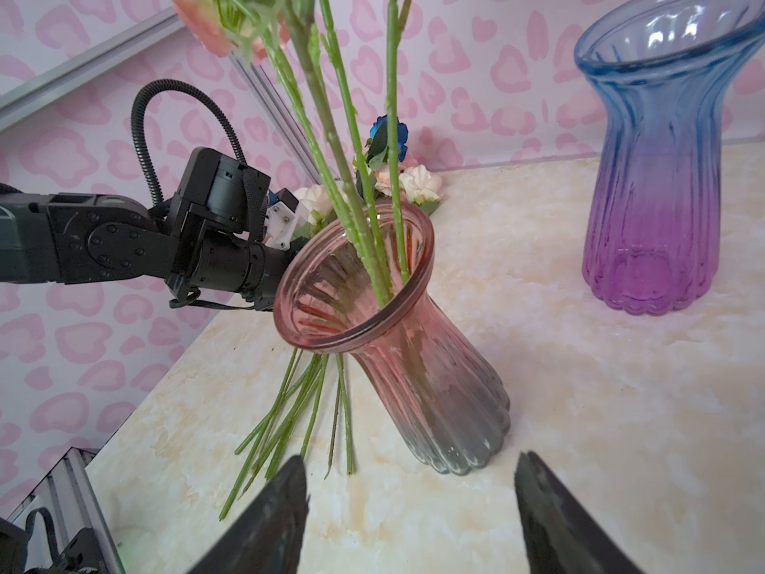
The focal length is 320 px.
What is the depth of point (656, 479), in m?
0.233
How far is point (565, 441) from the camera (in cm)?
27.1
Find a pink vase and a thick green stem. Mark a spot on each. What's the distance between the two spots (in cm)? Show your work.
Pink vase: pixel (436, 383), depth ≈ 21.6 cm
Thick green stem: pixel (401, 244), depth ≈ 19.2 cm
Difference in the image plane ≈ 8.7 cm
Depth difference = 21.6 - 19.2 = 2.4 cm
Total distance = √(difference in the image plane² + depth difference²) = √(8.7² + 2.4²) = 9.0 cm
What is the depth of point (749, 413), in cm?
23.4
